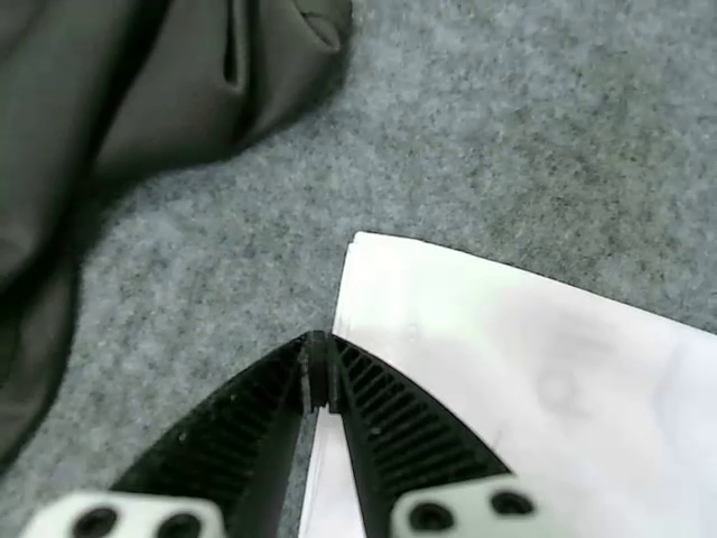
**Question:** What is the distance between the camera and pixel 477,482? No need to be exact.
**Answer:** Roughly 8 cm.

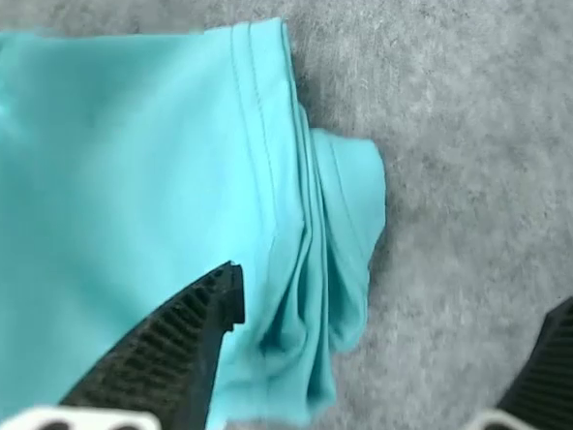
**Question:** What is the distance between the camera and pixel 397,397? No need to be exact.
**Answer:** Roughly 19 cm.

